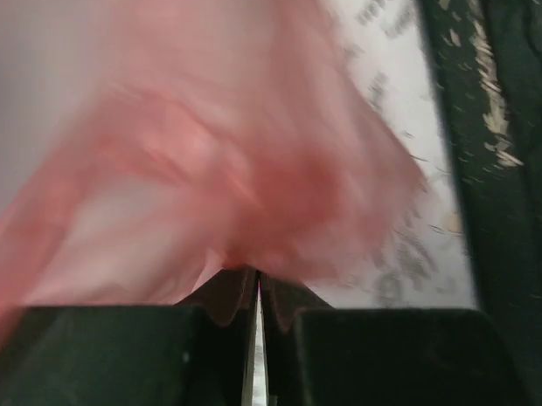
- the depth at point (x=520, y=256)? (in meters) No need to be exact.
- approx. 0.16 meters
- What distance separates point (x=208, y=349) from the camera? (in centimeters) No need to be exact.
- approx. 4 centimeters
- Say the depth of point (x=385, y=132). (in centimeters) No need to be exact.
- approx. 18 centimeters
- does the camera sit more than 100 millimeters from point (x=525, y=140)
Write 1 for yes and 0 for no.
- 1
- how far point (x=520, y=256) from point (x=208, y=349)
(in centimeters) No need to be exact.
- approx. 17 centimeters
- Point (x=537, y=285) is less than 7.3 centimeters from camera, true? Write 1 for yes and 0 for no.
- 0
